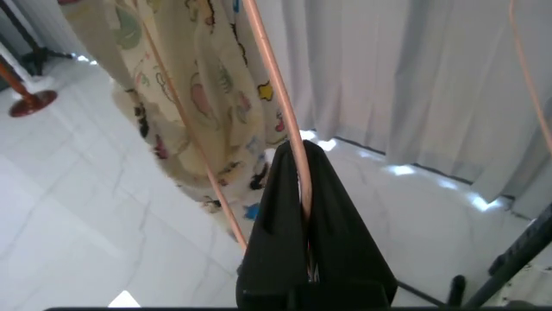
How far does the camera sit from the spot at pixel (437, 141) in m?
Answer:
Roughly 1.21 meters
how far away is the spot at pixel (354, 136) from the camera in this shot
[m]
Answer:
Roughly 1.51 meters
camera to the spot at pixel (356, 184) longer than camera to the spot at pixel (441, 80)? True or false?
Answer:
True
Could you estimate how far the spot at pixel (497, 148) is from the camera in m?
Answer:
Roughly 1.04 meters
